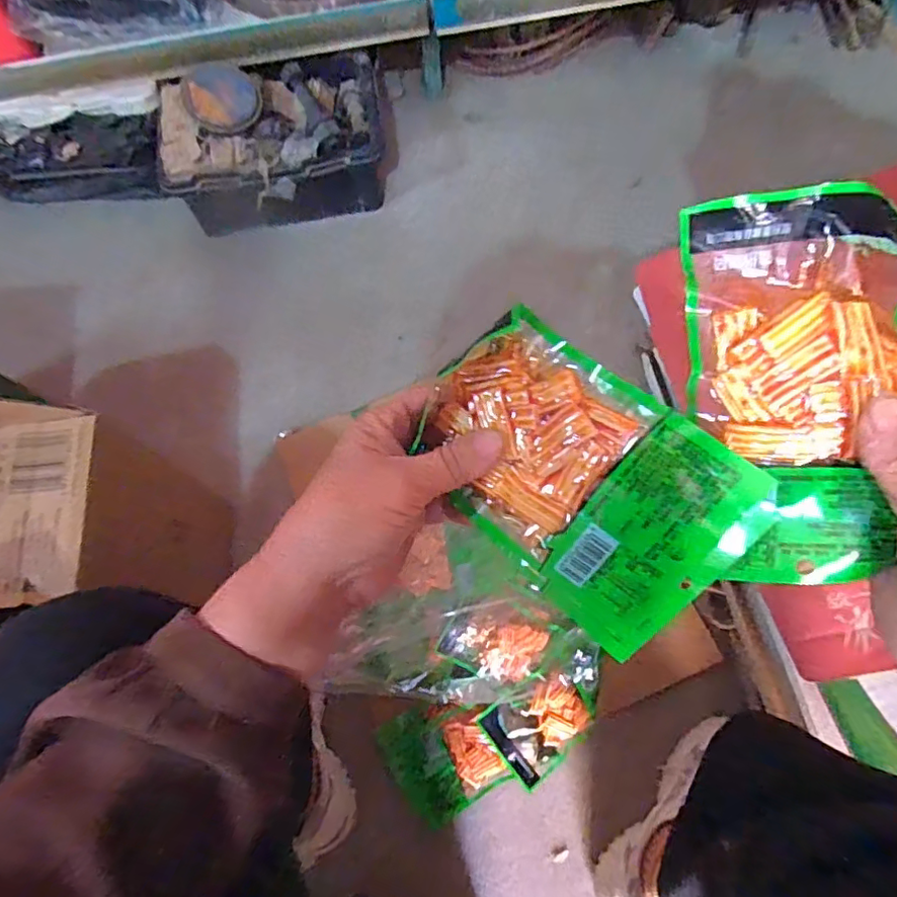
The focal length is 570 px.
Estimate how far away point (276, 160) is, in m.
0.857
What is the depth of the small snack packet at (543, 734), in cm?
64.3
